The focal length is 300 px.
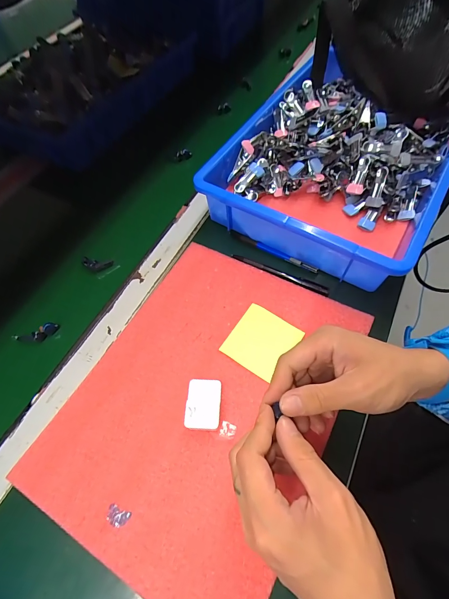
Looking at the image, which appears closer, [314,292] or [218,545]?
[218,545]

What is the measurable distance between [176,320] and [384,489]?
1.077ft

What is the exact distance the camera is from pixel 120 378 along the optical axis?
0.34 meters

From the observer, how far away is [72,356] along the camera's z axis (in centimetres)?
37.4

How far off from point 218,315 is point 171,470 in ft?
0.58

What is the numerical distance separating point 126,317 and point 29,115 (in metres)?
0.40

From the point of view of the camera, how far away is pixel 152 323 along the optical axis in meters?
0.38

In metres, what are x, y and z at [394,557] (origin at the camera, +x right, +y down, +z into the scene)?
(0.172, 0.261, 0.301)

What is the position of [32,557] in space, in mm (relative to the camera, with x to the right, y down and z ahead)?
(-183, 246, 283)

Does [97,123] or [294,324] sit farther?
[97,123]

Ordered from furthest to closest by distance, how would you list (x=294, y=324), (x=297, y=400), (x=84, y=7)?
(x=84, y=7), (x=294, y=324), (x=297, y=400)

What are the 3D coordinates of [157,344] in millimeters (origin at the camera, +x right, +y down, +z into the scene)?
(-82, 55, 365)

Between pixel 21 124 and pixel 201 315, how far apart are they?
1.529ft

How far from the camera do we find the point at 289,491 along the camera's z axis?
0.787 ft

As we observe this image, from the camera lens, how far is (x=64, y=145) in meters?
0.55

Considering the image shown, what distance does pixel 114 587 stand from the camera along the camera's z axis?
0.27 m

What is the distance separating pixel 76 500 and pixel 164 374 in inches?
5.65

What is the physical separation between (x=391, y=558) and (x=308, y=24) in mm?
1122

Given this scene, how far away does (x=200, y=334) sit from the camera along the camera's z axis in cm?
36.9

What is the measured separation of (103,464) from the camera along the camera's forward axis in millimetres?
304

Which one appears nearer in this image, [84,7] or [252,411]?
[252,411]

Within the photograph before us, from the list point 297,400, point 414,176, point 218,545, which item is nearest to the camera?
point 297,400

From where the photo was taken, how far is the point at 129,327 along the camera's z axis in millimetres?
379
